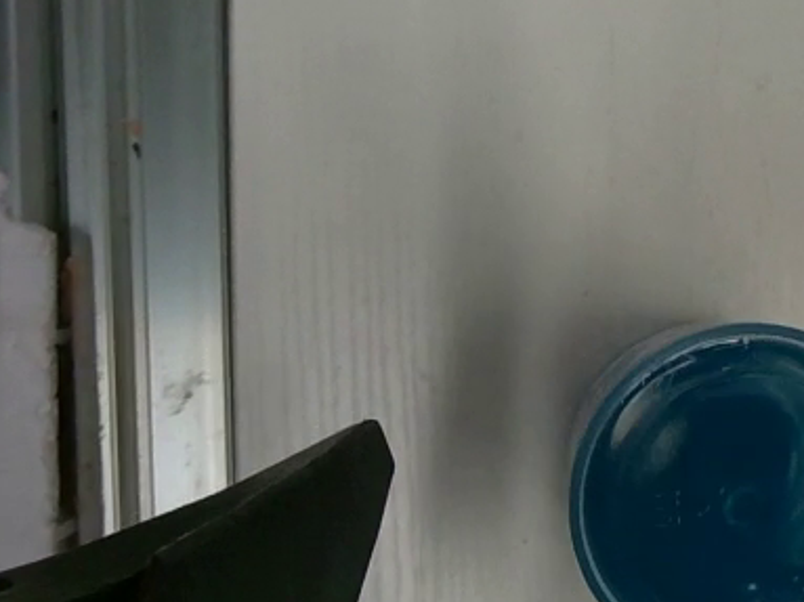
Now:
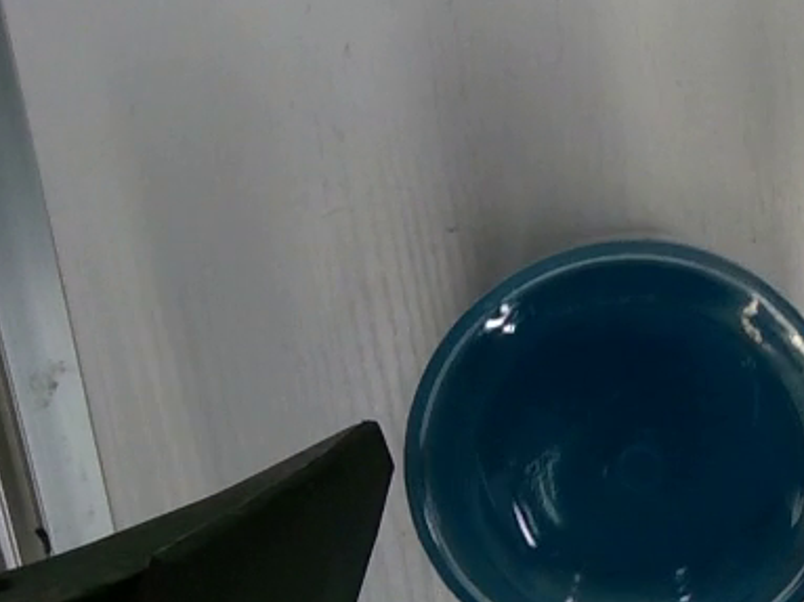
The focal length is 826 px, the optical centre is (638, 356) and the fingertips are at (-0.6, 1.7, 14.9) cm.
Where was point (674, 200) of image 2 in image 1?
[767, 292]
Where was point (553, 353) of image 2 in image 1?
[684, 410]
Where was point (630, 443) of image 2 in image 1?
[740, 486]
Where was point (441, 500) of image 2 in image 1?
[592, 520]
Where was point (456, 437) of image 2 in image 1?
[609, 471]
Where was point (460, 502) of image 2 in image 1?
[606, 523]
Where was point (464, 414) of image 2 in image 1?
[617, 453]
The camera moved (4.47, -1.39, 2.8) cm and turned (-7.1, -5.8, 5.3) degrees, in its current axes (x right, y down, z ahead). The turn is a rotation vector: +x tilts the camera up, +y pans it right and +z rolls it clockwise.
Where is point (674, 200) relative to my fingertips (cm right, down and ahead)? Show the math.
Same point in image 1: (767, 292)
Lens distortion: small
Corrected for the turn = (767, 292) rotated by (7.1, 5.8, -5.3) degrees = (846, 169)
Parallax in x = 846 - 674 = 172 px
Pixels from centre = 846 - 638 = 208 px
Depth = (focal length * move right - pixels from centre * move ahead) / parallax = (826 * 4.47 - 208 * 2.8) / 172 = (3692.22 - 582.4) / 172 = 3109.82 / 172 = 18.1 cm
Right of the camera = (x - centre x) * depth / focal length = (674 - 638) * 18.1 / 826 = 0.8 cm
Down from the camera = (y - centre y) * depth / focal length = (200 - 356) * 18.1 / 826 = -3.4 cm
From the fingertips = (right, down, depth) - fingertips = (0.8, -3.4, 18.1) - (-0.6, 1.7, 14.9) = (1.4, -5.1, 3.2) cm
Between the fingers? no
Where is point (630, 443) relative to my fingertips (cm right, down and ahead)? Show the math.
Same point in image 1: (740, 486)
Lens distortion: small
Corrected for the turn = (740, 486) rotated by (7.1, 5.8, -5.3) degrees = (832, 370)
Parallax in x = 832 - 630 = 202 px
Pixels from centre = 832 - 638 = 194 px
Depth = (focal length * move right - pixels from centre * move ahead) / parallax = (826 * 4.47 - 194 * 2.8) / 202 = (3692.22 - 543.2) / 202 = 3149.02 / 202 = 15.6 cm
Right of the camera = (x - centre x) * depth / focal length = (630 - 638) * 15.6 / 826 = -0.2 cm
Down from the camera = (y - centre y) * depth / focal length = (443 - 356) * 15.6 / 826 = 1.6 cm
From the fingertips = (right, down, depth) - fingertips = (-0.2, 1.6, 15.6) - (-0.6, 1.7, 14.9) = (0.4, -0.1, 0.7) cm
Between the fingers? yes
